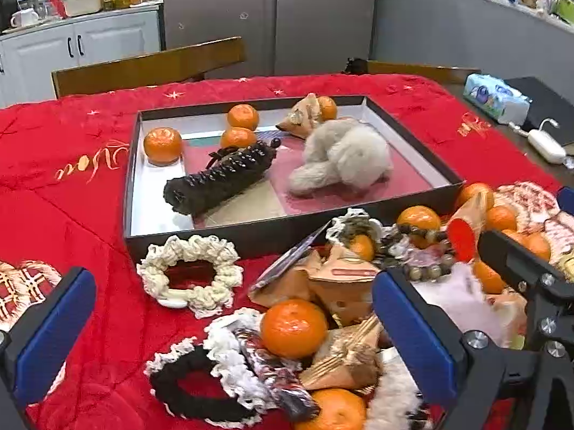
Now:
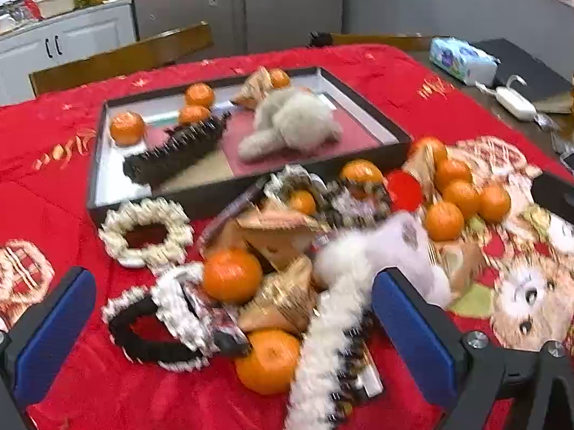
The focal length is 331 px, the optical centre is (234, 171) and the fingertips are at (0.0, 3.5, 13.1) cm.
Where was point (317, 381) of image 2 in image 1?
out of view
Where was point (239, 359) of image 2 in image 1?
[305, 422]
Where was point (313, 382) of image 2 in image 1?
out of view
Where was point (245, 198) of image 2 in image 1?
[307, 242]
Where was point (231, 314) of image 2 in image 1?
[293, 372]
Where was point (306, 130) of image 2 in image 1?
[364, 167]
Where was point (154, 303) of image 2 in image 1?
[209, 358]
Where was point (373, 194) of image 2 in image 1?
[435, 244]
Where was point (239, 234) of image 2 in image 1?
[306, 285]
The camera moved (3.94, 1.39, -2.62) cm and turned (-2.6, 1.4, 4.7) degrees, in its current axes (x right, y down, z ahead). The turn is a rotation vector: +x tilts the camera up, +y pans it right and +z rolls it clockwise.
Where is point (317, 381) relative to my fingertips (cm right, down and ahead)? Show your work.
In image 1: out of view, so can't triangulate
Estimated depth: about 14.2 cm
Right of the camera: about 4.3 cm
Down from the camera: about 10.8 cm
Offset = (right, down, depth) - fingertips = (4.3, 10.8, 14.2) - (0.0, 3.5, 13.1) = (4.3, 7.3, 1.1) cm
Would the fingertips close on that exact spot? no
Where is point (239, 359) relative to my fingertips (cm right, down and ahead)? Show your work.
In image 1: (305, 422)
Lens distortion: too large to triangulate
Estimated depth: about 16.6 cm
Right of the camera: about 0.3 cm
Down from the camera: about 10.6 cm
Offset = (right, down, depth) - fingertips = (0.3, 10.6, 16.6) - (0.0, 3.5, 13.1) = (0.3, 7.1, 3.5) cm
Would the fingertips close on that exact spot? no
